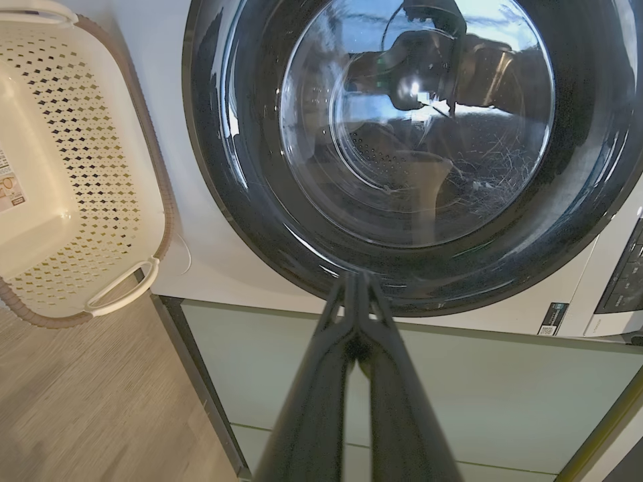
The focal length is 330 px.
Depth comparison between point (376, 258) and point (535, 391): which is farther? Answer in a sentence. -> It's point (535, 391).
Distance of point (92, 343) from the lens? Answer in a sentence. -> The depth is 55.5 centimetres.
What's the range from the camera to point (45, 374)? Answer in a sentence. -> That's 48.4 centimetres.
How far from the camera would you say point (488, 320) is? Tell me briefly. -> Close to 45.3 centimetres.
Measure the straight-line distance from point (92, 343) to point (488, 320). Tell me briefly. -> 61.2 centimetres or so.
